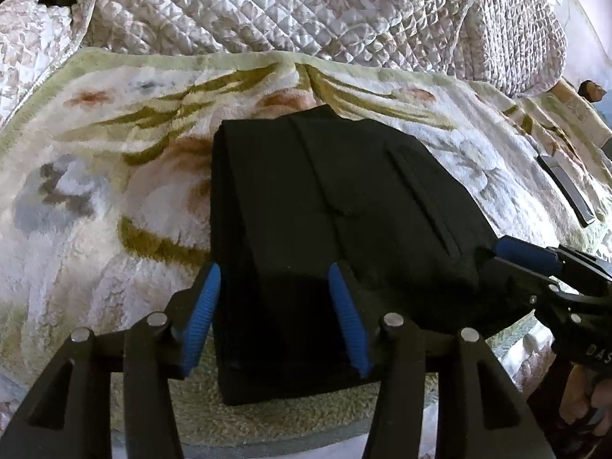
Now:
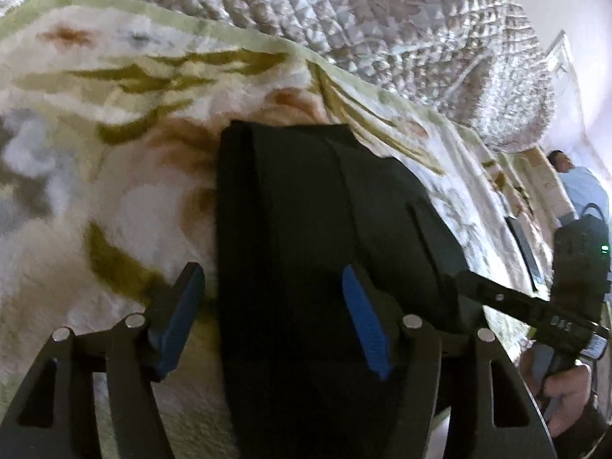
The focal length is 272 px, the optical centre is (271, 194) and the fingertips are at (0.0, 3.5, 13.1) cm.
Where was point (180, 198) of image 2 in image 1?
[186, 190]
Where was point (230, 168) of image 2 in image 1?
[217, 162]
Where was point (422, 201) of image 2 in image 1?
[405, 149]
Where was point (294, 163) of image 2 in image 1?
[262, 143]
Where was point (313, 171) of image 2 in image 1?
[278, 145]
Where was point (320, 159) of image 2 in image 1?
[286, 135]
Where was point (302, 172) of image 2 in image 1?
[268, 148]
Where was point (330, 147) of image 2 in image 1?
[293, 123]
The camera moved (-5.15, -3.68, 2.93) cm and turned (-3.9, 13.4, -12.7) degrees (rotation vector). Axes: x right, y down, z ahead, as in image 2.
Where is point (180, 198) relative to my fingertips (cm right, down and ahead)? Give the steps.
In image 1: (186, 190)
Lens distortion: small
Without the rotation = (186, 190) rotated by (3.9, -13.4, 12.7) degrees = (115, 142)
Shift in x = 115 - 180 = -65 px
Pixels from centre = 115 - 271 = -156 px
Depth = (focal length · move right - pixels from centre · move ahead) / shift = (272 · (-5.15) - (-156) · 2.93) / (-65) = (-1400.8 - (-457.08)) / (-65) = -943.72 / (-65) = 14.5 cm
Right of the camera ≈ -5.1 cm
Down from the camera ≈ 0.2 cm
From the fingertips = (right, down, depth) - fingertips = (-5.1, 0.2, 14.5) - (0.0, 3.5, 13.1) = (-5.1, -3.3, 1.4) cm
Between the fingers? no
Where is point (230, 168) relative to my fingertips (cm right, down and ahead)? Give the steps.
In image 1: (217, 162)
Lens distortion: small
Without the rotation = (217, 162) rotated by (3.9, -13.4, 12.7) degrees = (157, 120)
Shift in x = 157 - 230 = -73 px
Pixels from centre = 157 - 271 = -114 px
Depth = (focal length · move right - pixels from centre · move ahead) / shift = (272 · (-5.15) - (-114) · 2.93) / (-73) = (-1400.8 - (-334.02)) / (-73) = -1066.78 / (-73) = 14.6 cm
Right of the camera = (x - centre x) · depth / focal length = (230 - 271) · 14.6 / 272 = -2.2 cm
Down from the camera = (y - centre y) · depth / focal length = (168 - 194) · 14.6 / 272 = -1.4 cm
From the fingertips = (right, down, depth) - fingertips = (-2.2, -1.4, 14.6) - (0.0, 3.5, 13.1) = (-2.2, -4.9, 1.5) cm
Between the fingers? no
